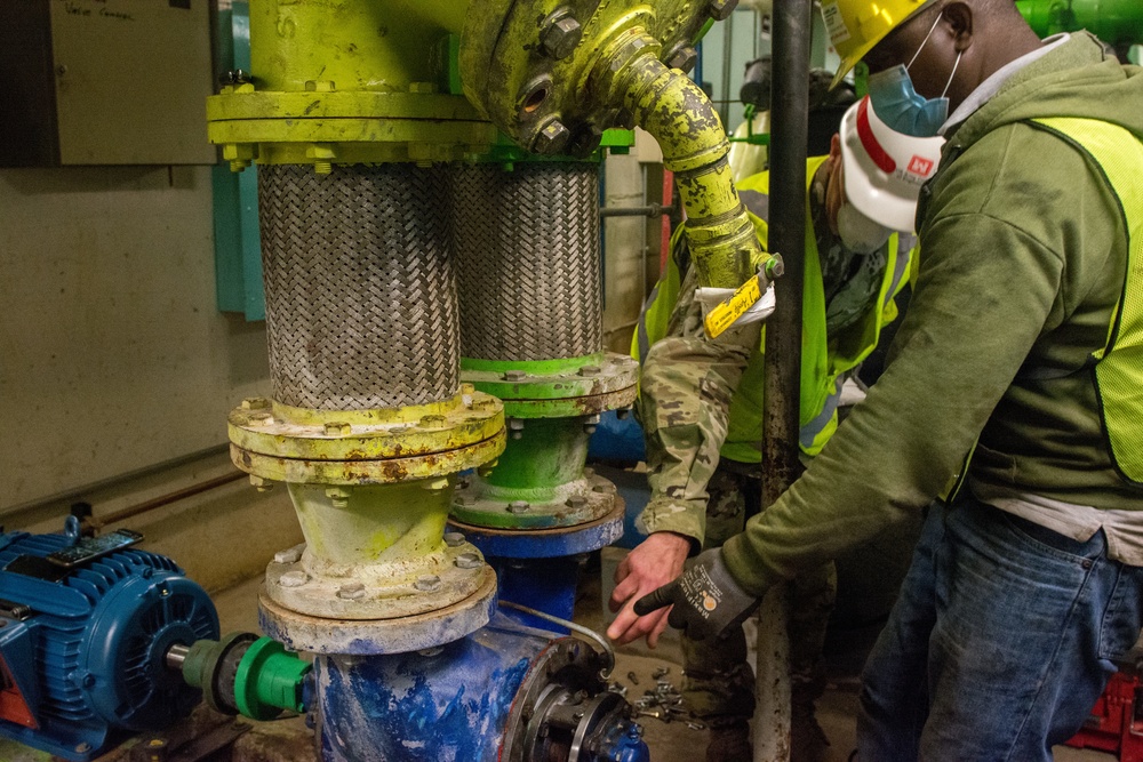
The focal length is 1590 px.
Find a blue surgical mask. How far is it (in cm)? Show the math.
Location: (908, 99)
Edges: (913, 136), (936, 17)
Apparent size = sqrt((936 - 913)^2 + (136 - 17)^2) = 121 px
Physical size ≈ 18.7 cm
Distance from the camera = focal length * physical size / apparent size = 1590 * 18.7 / 121 = 245.7 cm
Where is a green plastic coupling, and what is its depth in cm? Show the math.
Location: (250, 674)
Edges: (183, 660), (303, 690)
Apparent size = sqrt((303 - 183)^2 + (690 - 660)^2) = 124 px
Physical size ≈ 20.0 cm
Distance from the camera = focal length * physical size / apparent size = 1590 * 20.0 / 124 = 256.5 cm
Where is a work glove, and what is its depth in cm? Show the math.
Location: (702, 598)
Edges: (634, 607), (756, 598)
Apparent size = sqrt((756 - 634)^2 + (607 - 598)^2) = 122 px
Physical size ≈ 18.4 cm
Distance from the camera = focal length * physical size / apparent size = 1590 * 18.4 / 122 = 239.8 cm
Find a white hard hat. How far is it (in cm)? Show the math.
Location: (885, 167)
Edges: (857, 102), (911, 230)
Apparent size = sqrt((911 - 857)^2 + (230 - 102)^2) = 139 px
Physical size ≈ 25.5 cm
Distance from the camera = focal length * physical size / apparent size = 1590 * 25.5 / 139 = 291.7 cm
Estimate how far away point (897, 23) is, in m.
2.373
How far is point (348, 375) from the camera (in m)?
2.120
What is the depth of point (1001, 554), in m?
2.421
